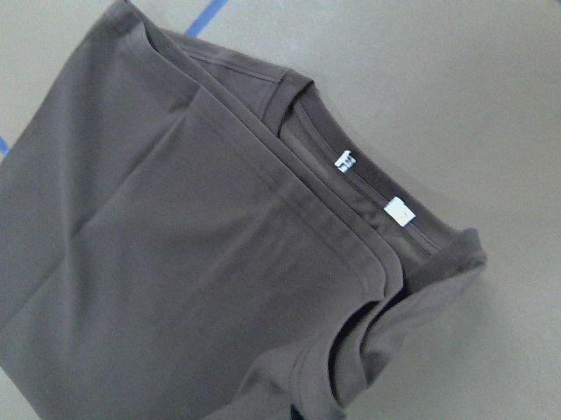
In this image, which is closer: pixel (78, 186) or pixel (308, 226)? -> pixel (308, 226)
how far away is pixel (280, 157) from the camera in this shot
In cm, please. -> 31.2
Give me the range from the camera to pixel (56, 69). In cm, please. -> 35.9
